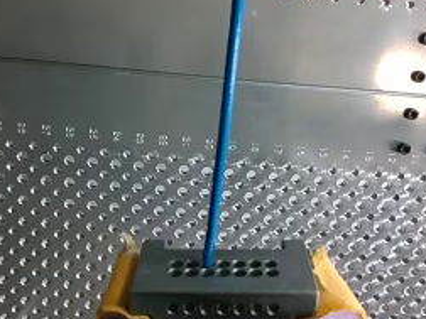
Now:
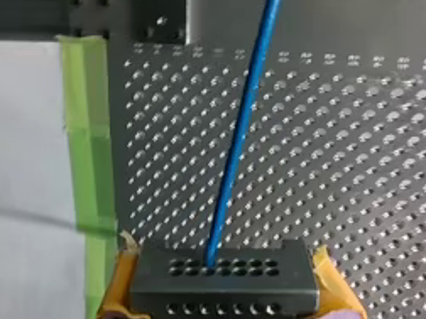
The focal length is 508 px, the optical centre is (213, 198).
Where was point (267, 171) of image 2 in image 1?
[18, 242]
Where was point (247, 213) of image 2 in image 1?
[0, 287]
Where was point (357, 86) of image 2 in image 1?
[99, 158]
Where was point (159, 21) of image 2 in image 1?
out of view
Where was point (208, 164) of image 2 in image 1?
out of view
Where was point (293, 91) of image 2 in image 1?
[36, 162]
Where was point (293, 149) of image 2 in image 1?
[42, 219]
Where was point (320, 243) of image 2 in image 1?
[81, 312]
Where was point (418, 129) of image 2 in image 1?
[160, 197]
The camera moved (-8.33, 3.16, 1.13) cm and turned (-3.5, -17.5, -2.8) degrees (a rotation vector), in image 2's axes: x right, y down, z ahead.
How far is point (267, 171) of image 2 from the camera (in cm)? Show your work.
Same point in image 1: (18, 242)
Lens distortion: small
Without the rotation = (18, 242) rotated by (3.5, 17.5, 2.8) degrees = (181, 204)
Parallax in x = 181 - 267 = -86 px
Pixels from centre = 181 - 213 = -32 px
Depth = (focal length * move right - pixels from centre * move ahead) / parallax = (508 * (-8.33) - (-32) * 1.13) / (-86) = (-4231.64 - (-36.16)) / (-86) = -4195.48 / (-86) = 48.8 cm
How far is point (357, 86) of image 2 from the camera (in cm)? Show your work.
Same point in image 1: (99, 158)
Lens distortion: small
Without the rotation = (99, 158) rotated by (3.5, 17.5, 2.8) degrees = (259, 126)
Parallax in x = 259 - 357 = -98 px
Pixels from centre = 259 - 213 = 46 px
Depth = (focal length * move right - pixels from centre * move ahead) / parallax = (508 * (-8.33) - 46 * 1.13) / (-98) = (-4231.64 - 51.98) / (-98) = -4283.62 / (-98) = 43.7 cm
